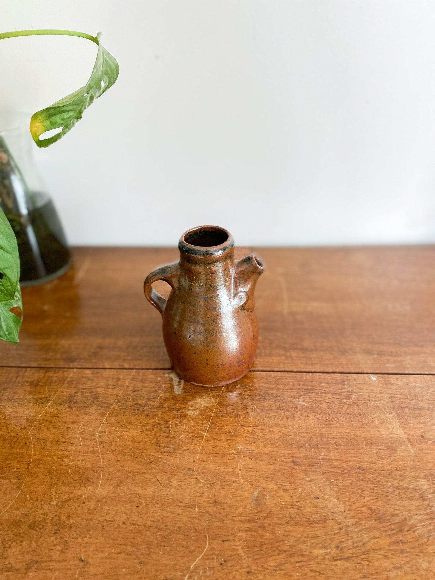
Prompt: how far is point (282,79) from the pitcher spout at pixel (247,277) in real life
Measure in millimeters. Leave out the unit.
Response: 242

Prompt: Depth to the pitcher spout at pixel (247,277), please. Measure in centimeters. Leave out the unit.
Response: 48

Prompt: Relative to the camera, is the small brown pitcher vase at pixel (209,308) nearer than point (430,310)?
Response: Yep

